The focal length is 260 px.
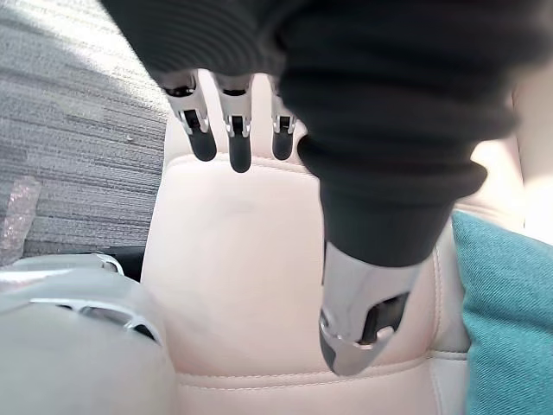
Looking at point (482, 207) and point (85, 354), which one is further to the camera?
point (482, 207)

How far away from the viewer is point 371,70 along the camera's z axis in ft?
0.155

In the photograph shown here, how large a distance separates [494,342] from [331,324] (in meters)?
0.292

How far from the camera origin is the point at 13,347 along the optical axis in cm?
9.7

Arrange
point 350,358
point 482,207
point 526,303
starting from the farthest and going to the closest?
point 482,207 > point 526,303 > point 350,358

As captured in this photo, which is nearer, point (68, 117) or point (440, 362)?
point (440, 362)

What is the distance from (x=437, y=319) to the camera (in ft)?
0.958

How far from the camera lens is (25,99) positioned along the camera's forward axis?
0.490 m

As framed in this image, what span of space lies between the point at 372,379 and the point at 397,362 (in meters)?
0.036

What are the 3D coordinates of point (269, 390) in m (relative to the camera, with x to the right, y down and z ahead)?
(-0.011, 0.133, 0.198)

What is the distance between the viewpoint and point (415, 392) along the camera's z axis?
0.255 m

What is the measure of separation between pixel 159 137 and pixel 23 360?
56.1 centimetres

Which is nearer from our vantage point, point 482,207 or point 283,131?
point 283,131

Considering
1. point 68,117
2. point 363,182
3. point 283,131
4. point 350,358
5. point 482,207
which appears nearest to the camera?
point 363,182

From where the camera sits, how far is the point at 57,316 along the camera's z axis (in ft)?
0.415

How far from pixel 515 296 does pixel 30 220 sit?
0.720 meters

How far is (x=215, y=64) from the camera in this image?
6.9 cm

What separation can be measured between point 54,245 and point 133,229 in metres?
0.127

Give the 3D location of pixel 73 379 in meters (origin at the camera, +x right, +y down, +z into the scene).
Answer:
(-0.085, 0.066, 0.104)

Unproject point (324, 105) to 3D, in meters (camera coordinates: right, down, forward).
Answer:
(0.008, -0.022, 0.052)

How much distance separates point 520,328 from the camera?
10.04 inches

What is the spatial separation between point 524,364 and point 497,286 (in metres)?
0.072

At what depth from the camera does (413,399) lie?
251 mm
